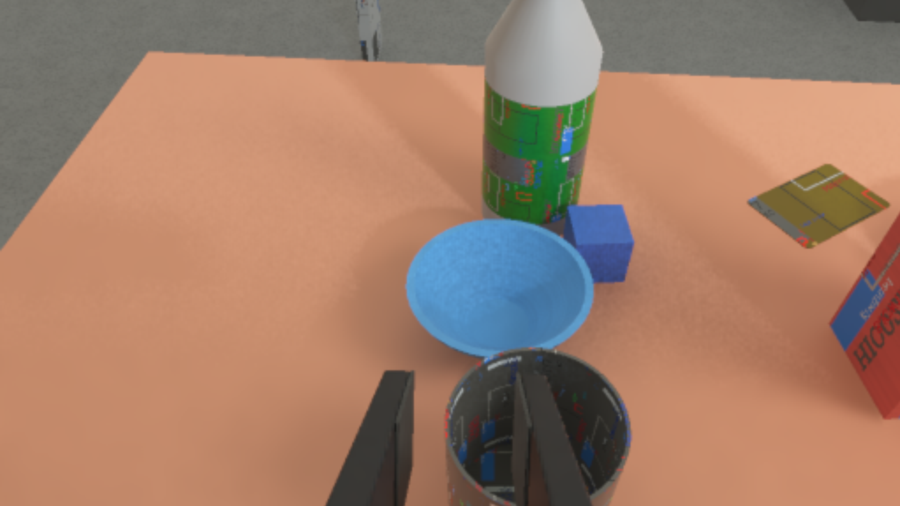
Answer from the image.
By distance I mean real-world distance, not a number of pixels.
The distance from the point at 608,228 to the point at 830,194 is 187 millimeters.
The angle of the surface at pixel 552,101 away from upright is 0°.
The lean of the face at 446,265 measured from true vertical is 38°.
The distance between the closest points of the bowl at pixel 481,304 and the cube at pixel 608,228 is 5 millimeters.
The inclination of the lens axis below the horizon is 45°.
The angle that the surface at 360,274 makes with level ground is 0°.
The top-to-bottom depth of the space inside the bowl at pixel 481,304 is 34 millimeters.
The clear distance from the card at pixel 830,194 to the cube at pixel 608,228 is 106 millimeters.
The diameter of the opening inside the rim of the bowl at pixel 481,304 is 90 millimeters.
